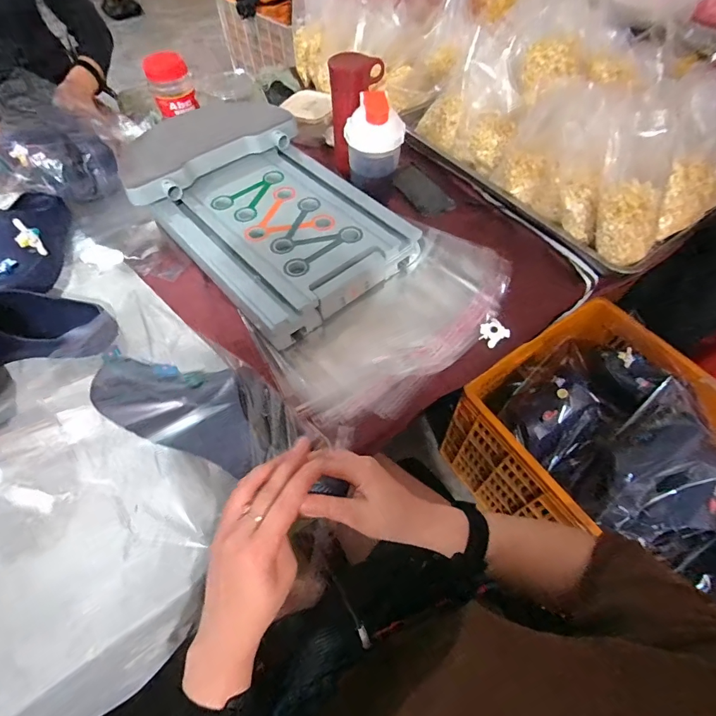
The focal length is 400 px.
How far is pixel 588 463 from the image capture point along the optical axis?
907 millimetres

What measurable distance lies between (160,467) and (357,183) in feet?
1.85

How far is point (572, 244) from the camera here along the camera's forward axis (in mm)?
688

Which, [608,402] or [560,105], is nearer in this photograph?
[560,105]

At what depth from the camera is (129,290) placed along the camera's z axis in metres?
0.69

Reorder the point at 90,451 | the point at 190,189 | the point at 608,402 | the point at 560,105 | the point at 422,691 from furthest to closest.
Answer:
the point at 608,402, the point at 190,189, the point at 560,105, the point at 90,451, the point at 422,691

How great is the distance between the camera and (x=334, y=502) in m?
0.38

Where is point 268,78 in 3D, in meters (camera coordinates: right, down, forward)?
(-0.229, -0.716, 1.033)

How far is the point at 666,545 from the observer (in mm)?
744

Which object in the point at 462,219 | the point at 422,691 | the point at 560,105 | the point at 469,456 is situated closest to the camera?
the point at 422,691

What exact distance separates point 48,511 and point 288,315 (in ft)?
1.25

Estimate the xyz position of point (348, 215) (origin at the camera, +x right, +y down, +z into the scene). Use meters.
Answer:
(-0.017, -0.240, 0.680)

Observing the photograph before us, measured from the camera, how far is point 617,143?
59.7 centimetres

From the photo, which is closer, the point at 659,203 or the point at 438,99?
the point at 659,203

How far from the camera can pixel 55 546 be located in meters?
0.48

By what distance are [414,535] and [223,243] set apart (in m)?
0.52

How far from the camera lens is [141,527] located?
0.49 m

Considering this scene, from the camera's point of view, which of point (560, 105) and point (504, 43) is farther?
point (504, 43)

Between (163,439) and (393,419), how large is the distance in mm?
285

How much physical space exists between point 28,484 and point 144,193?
47.3 centimetres

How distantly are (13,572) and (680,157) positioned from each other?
1077 mm

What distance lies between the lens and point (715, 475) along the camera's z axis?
752 millimetres

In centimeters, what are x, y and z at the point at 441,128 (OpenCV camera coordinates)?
(17.6, -48.2, 84.8)
